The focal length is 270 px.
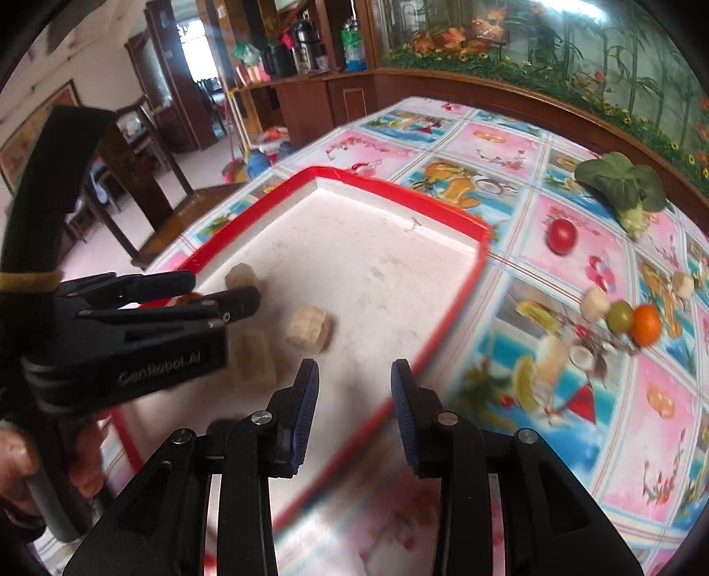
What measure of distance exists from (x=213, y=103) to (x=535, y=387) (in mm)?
4127

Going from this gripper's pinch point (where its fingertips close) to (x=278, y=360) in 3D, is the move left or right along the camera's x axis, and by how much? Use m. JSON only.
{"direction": "left", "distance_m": 0.050}

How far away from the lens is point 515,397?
135 mm

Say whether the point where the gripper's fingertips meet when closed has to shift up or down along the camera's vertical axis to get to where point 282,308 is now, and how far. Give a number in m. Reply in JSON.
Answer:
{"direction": "up", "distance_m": 0.027}

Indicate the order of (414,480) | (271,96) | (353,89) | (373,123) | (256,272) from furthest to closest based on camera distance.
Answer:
(271,96)
(353,89)
(373,123)
(256,272)
(414,480)

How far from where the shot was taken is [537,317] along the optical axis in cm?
16.2

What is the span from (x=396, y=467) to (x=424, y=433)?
0.242 ft

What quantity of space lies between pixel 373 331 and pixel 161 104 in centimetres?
452.2

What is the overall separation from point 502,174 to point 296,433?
334mm

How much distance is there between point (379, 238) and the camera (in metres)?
0.223

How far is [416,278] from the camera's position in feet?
0.636

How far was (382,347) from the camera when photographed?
0.166 metres

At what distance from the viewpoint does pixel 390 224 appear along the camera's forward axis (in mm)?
232

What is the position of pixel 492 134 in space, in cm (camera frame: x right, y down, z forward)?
(21.7, -24.9, 32.6)

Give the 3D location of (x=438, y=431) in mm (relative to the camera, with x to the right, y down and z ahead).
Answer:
(26, 40, 71)

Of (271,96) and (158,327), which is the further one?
(271,96)

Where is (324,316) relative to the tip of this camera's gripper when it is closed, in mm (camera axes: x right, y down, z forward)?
(-18, -24, 33)

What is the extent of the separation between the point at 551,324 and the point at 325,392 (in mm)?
162

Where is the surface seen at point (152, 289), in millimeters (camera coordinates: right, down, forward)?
(-131, -4, 144)

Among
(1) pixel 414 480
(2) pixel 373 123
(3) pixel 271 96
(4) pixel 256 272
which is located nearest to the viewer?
(1) pixel 414 480

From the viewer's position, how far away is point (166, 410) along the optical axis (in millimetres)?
153

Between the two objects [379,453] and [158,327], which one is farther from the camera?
[379,453]

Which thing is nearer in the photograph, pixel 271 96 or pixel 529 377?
pixel 529 377

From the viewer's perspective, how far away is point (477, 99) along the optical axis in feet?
2.692

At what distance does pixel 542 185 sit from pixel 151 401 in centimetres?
45.5

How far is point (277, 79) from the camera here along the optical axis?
115.0 centimetres

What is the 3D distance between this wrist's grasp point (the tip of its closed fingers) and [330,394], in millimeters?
35
